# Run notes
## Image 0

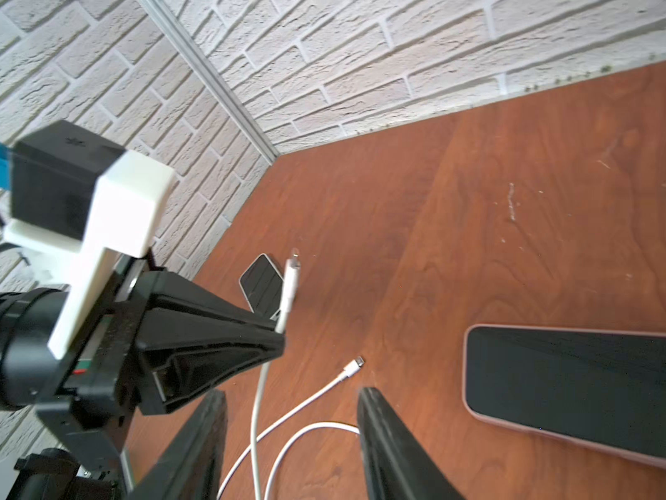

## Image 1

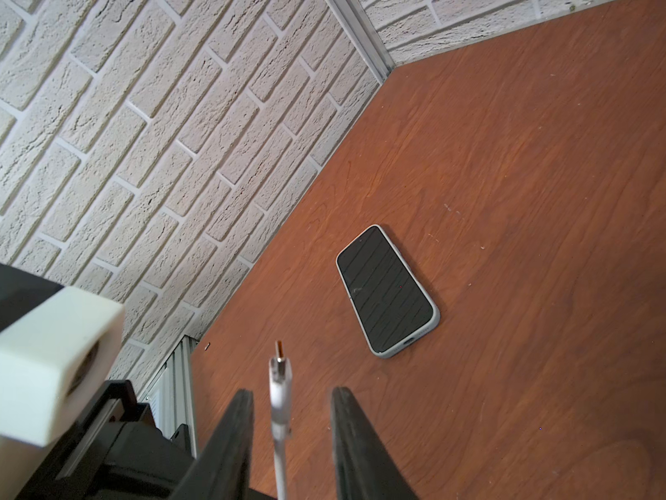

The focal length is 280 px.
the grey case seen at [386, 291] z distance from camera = 12.5 inches
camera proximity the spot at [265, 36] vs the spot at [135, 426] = The spot at [135, 426]
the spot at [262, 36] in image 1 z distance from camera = 19.9 inches
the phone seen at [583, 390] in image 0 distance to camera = 8.9 inches
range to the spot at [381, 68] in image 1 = 24.8 inches
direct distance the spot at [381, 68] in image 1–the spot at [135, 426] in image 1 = 27.9 inches
